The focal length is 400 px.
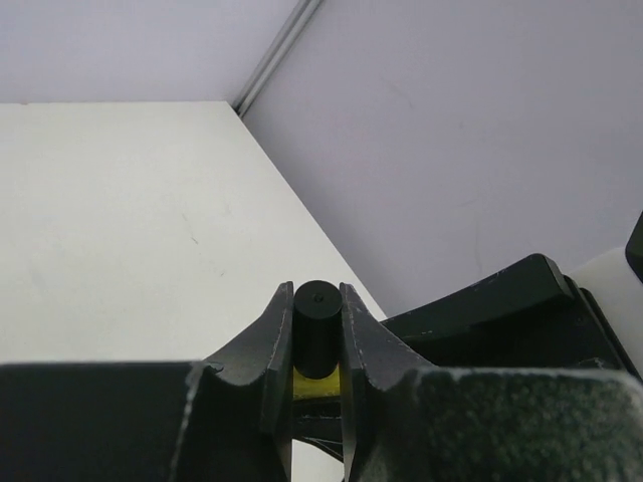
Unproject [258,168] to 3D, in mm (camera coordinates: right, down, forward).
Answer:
(-135, -163, 816)

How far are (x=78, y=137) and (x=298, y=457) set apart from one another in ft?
1.844

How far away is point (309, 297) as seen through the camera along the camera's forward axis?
4.64 inches

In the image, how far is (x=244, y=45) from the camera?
76.3cm

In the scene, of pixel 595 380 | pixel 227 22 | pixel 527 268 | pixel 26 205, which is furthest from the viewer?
pixel 227 22

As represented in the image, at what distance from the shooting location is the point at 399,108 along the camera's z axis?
0.734m

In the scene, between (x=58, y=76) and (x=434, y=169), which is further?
(x=434, y=169)

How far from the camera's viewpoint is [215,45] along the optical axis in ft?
2.334

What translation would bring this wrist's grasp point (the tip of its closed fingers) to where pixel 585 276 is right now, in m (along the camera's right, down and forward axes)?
(0.108, -0.005, 0.010)

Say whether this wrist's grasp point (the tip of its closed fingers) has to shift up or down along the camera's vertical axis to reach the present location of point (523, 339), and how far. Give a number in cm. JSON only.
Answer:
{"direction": "down", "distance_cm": 1.9}

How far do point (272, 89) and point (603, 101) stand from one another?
620 millimetres

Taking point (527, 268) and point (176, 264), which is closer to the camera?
point (527, 268)

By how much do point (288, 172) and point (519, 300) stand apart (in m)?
0.799

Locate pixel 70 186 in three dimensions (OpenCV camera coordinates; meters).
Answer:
(-0.345, -0.083, 0.533)

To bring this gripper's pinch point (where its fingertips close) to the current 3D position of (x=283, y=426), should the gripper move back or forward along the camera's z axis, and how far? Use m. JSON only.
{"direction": "back", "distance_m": 0.070}

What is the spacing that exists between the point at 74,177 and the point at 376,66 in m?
0.541

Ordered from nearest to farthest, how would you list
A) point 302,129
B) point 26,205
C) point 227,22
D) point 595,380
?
point 595,380, point 26,205, point 227,22, point 302,129

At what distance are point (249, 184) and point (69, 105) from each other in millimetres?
314

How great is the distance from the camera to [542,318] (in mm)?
152

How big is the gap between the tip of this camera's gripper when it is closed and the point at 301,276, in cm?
57.6

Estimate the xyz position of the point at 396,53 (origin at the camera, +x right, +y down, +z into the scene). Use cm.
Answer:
(13.1, -34.9, 70.8)

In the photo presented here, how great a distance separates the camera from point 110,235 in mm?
530

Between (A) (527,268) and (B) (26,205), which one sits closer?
(A) (527,268)

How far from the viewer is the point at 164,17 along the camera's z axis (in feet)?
1.934

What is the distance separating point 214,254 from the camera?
24.56 inches

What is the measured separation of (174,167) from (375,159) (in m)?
0.379

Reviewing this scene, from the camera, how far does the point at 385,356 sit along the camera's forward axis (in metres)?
0.081
